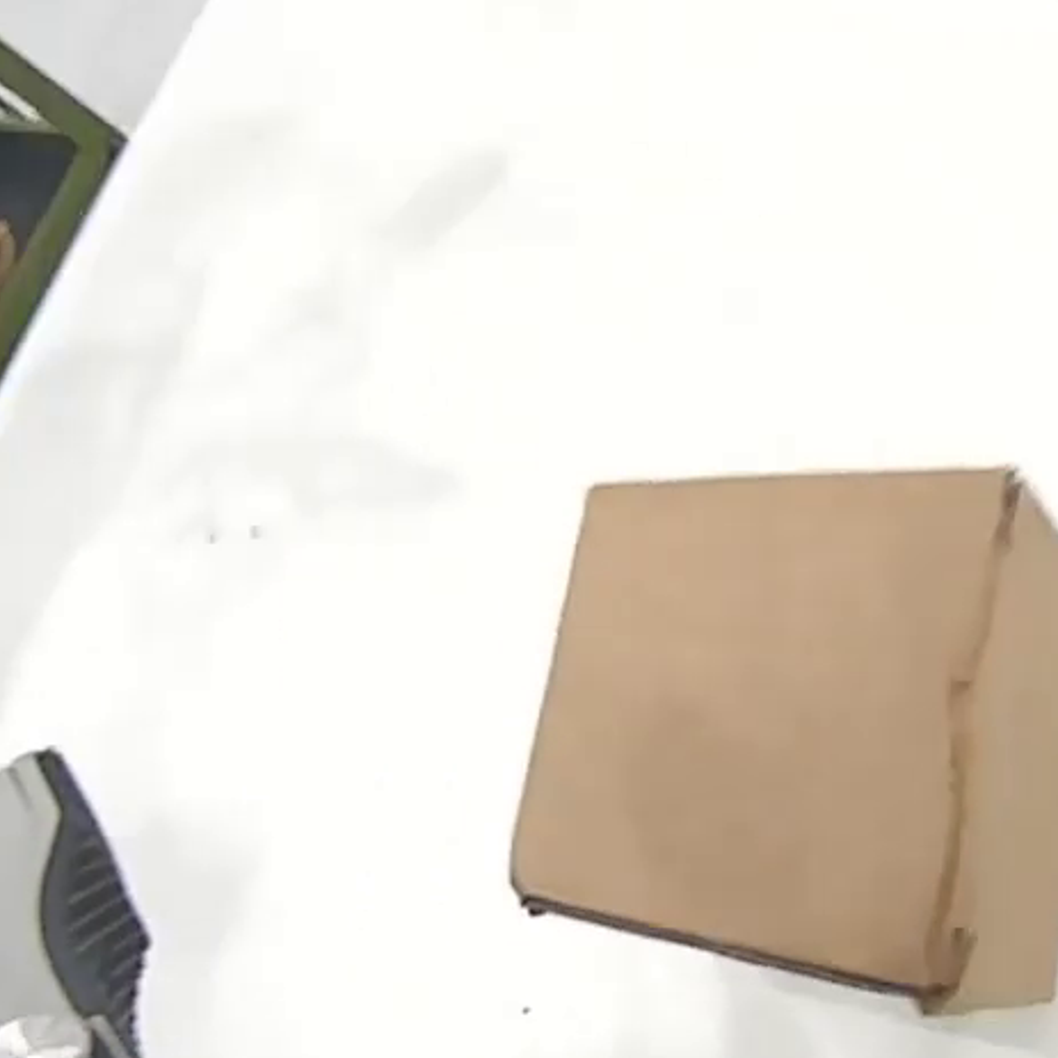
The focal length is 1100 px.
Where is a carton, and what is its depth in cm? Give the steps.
Location: (764, 709)
Opposite edges: (776, 966), (852, 472)
Apparent span = sqrt((852 - 776)^2 + (966 - 472)^2) = 500 px
Actual span ≈ 8.3 cm
Distance = focal length * actual span / apparent span = 1100 * 8.3 / 500 = 18.3 cm
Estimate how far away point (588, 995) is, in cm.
27.9
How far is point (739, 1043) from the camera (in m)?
0.255
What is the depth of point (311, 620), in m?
0.363
